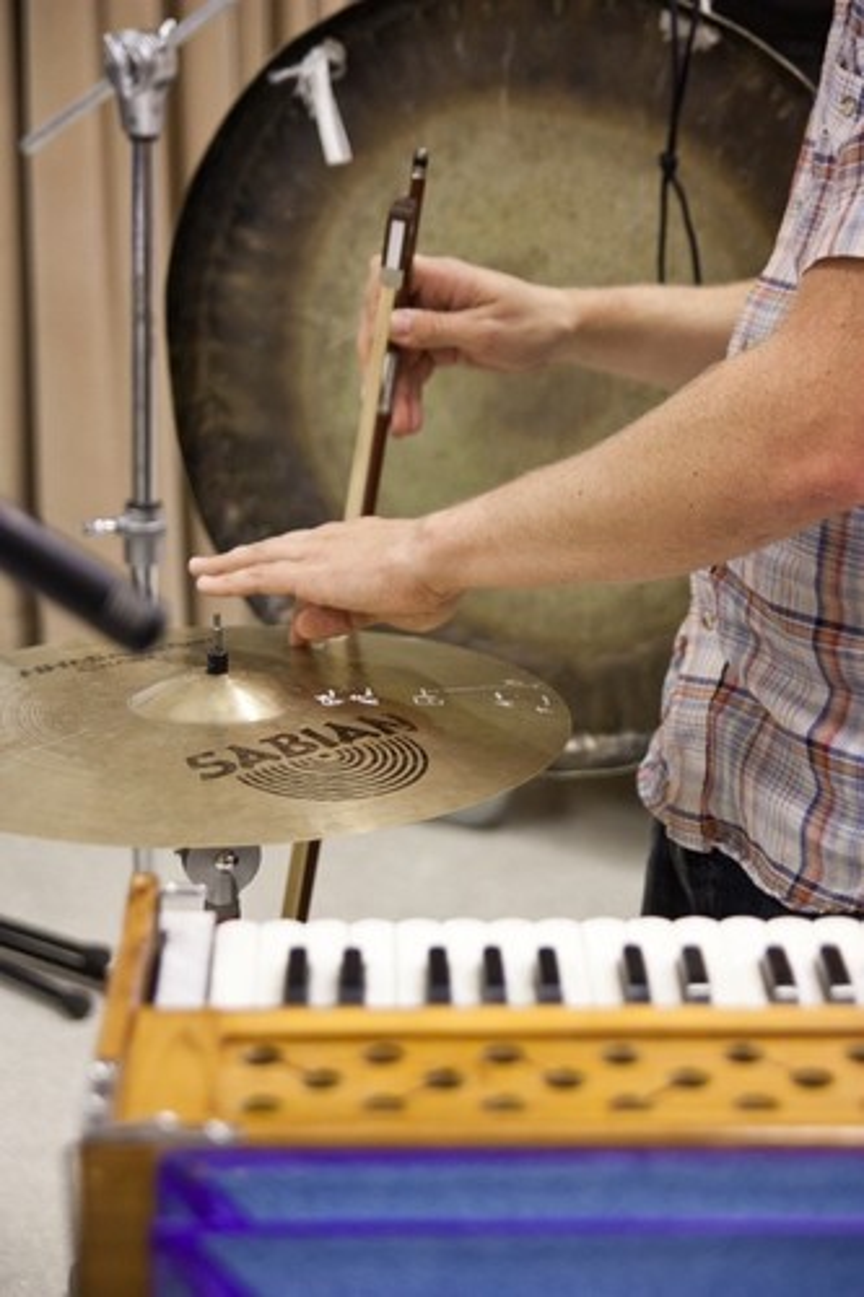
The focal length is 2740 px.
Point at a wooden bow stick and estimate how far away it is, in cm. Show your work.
Pixel: (372, 434)
Endpoints: (294, 916), (419, 149)
Apparent size = sqrt((419 - 294)^2 + (916 - 149)^2) = 777 px
Actual size ≈ 55.0 cm
Distance = focal length * actual size / apparent size = 2740 * 55.0 / 777 = 194.0 cm
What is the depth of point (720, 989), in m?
1.345
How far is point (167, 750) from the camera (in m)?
1.726
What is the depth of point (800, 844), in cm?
172.6
